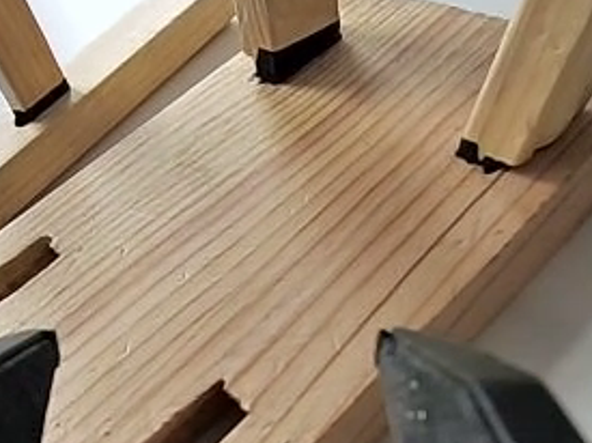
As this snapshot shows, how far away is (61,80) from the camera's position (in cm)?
26.2

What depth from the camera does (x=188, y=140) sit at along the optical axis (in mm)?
228

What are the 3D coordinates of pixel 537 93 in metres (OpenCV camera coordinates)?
(0.062, -0.032, 0.181)

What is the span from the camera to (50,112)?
259 mm

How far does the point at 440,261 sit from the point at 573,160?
51 millimetres

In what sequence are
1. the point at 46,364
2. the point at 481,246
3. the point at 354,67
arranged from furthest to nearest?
the point at 354,67 > the point at 481,246 > the point at 46,364

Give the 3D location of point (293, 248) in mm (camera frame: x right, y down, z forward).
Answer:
(-1, 8, 186)

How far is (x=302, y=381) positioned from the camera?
6.14 inches

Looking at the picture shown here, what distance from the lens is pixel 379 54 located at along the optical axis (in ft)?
0.801

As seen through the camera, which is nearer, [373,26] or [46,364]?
[46,364]

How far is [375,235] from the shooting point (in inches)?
7.27

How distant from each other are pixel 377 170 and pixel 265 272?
0.049 metres

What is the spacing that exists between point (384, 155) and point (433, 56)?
0.051m

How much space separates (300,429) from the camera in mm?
147

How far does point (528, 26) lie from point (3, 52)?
0.178 meters

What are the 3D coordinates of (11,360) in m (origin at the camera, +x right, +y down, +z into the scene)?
(-0.037, 0.018, 0.082)

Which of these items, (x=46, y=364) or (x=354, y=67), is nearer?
(x=46, y=364)

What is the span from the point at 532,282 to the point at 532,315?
0.038 feet

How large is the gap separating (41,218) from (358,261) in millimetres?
107

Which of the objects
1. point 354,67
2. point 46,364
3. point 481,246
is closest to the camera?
point 46,364

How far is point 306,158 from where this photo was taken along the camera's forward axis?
21.2 centimetres

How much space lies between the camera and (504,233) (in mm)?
178
